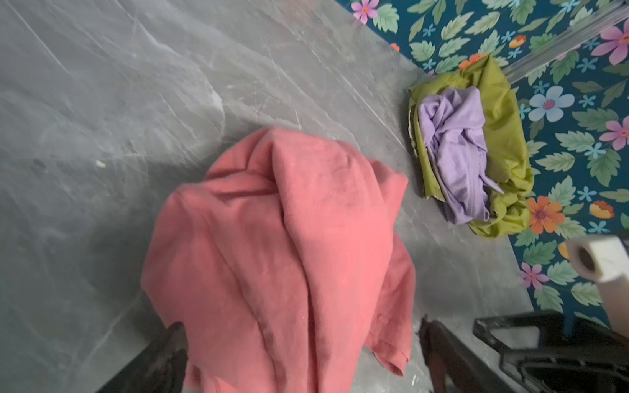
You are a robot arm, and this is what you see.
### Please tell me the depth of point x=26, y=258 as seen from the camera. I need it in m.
0.142 m, roughly.

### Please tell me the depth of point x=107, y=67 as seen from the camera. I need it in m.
0.198 m, roughly.

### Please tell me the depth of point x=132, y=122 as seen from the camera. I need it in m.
0.197 m, roughly.

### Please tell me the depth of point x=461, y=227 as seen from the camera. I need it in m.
0.503 m, roughly.

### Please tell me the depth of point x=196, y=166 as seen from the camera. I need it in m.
0.218 m, roughly.

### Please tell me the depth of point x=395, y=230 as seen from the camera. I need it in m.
0.367 m, roughly.

